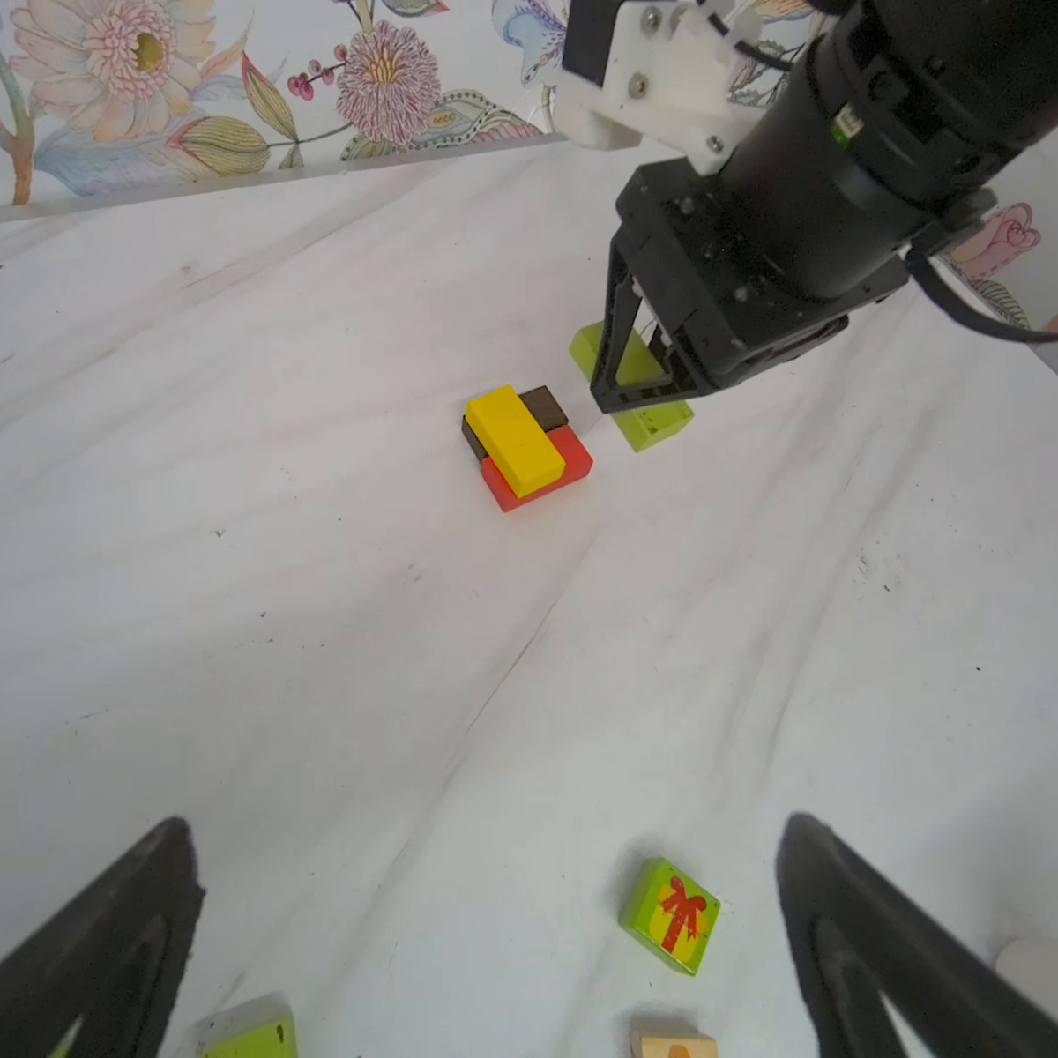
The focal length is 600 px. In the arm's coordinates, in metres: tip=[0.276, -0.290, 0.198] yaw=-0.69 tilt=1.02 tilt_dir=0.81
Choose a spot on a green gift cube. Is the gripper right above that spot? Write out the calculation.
Green gift cube: at (671, 913)
Spot straight below the gripper: (432, 890)
Error right in the picture ≈ 0.097 m
Error up in the picture ≈ -0.009 m
Picture right, in the arm's axes = (cos(yaw), sin(yaw)) = (cos(-0.69), sin(-0.69)) = (0.771, -0.637)
Picture up, in the arm's axes = (-sin(yaw), cos(yaw)) = (0.637, 0.771)
Move = error right × picture right + error up × picture up = 0.097 × (0.771, -0.637) + (-0.009) × (0.637, 0.771) = (0.069, -0.069) m
New position = tip + move = (0.276, -0.290) + (0.069, -0.069) = (0.345, -0.359) m
Distance to move = √(0.069² + (-0.069)²) = 0.098 m
Lined up (within 0.02 m)? 0.098 ≥ 0.02, so no
